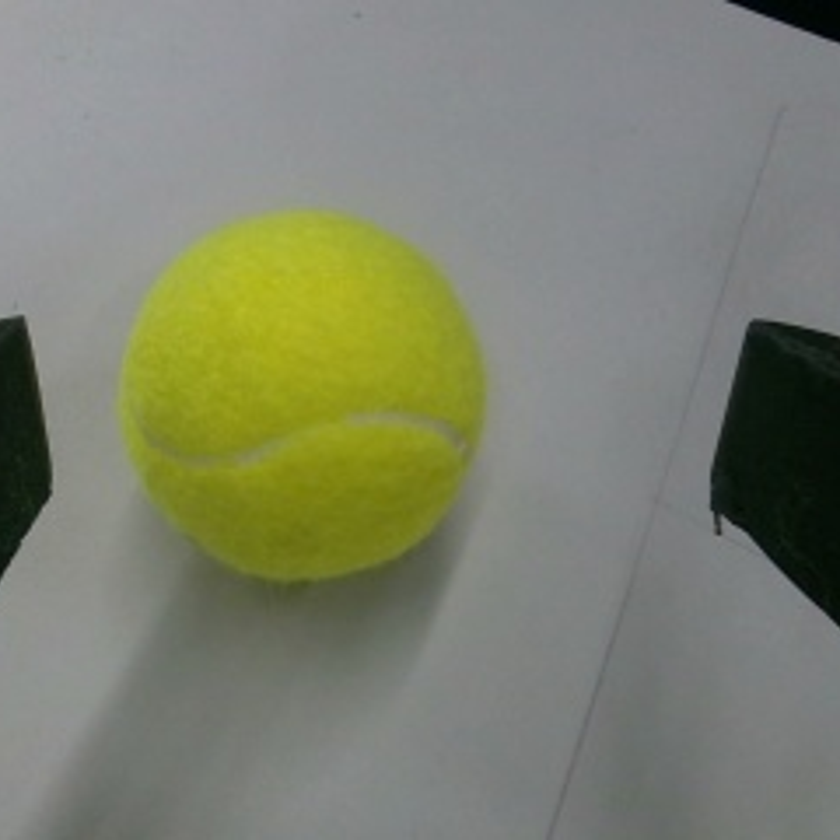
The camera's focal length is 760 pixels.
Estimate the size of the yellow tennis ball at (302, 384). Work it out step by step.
Actual size ≈ 6.1 cm
Edge pixels: (302, 211), (302, 579)
Size in the image = 579 − 211 = 368 px
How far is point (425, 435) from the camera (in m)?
0.119
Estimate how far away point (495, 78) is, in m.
0.266
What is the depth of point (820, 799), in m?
0.149
